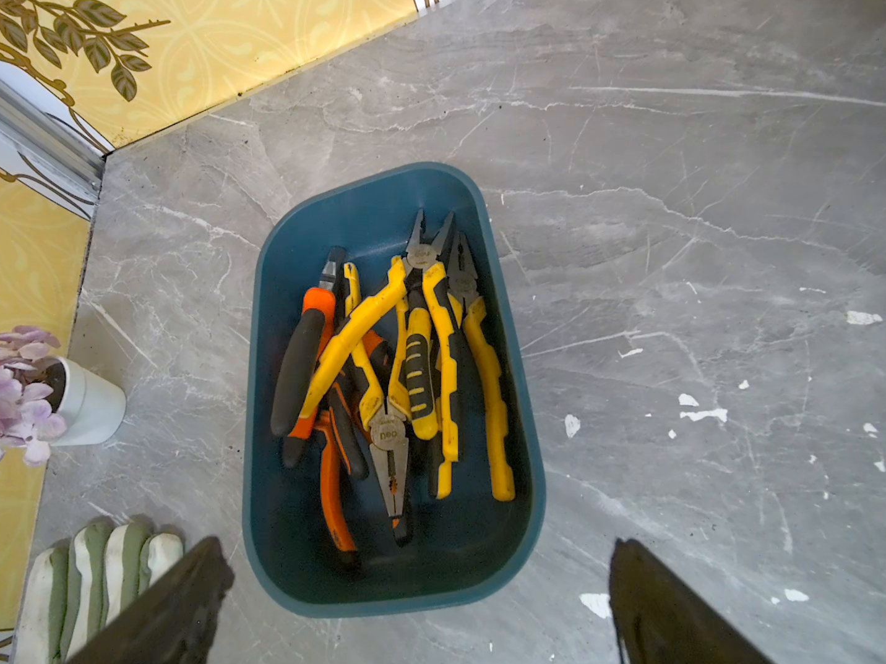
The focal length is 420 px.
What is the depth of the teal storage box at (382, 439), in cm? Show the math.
Physical span ≈ 24.8 cm
Edges: (342, 186), (410, 610)
Apparent span = √((410 − 342)² + (610 − 186)²) = 429 px
Distance = focal length × physical span ÷ apparent span = 420 × 24.8 ÷ 429 = 24.3 cm
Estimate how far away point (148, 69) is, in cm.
48.1
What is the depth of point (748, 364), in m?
0.239
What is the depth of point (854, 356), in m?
0.226
